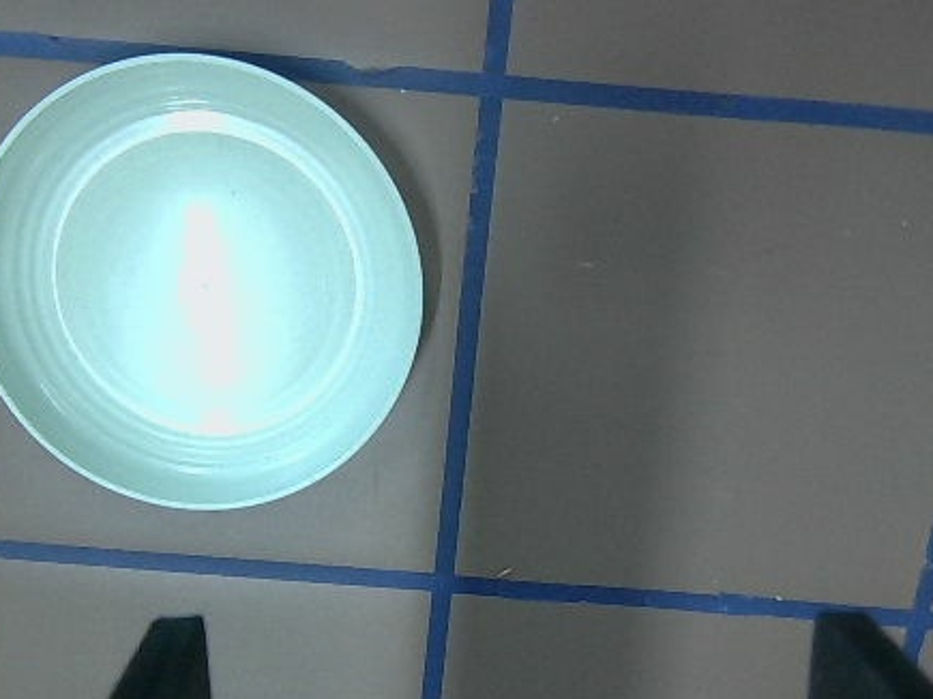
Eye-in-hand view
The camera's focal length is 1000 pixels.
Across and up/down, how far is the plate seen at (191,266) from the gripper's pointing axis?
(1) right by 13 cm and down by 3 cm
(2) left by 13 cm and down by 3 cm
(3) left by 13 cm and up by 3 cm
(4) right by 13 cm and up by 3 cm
(3)
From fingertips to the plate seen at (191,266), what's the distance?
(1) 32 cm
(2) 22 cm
(1)
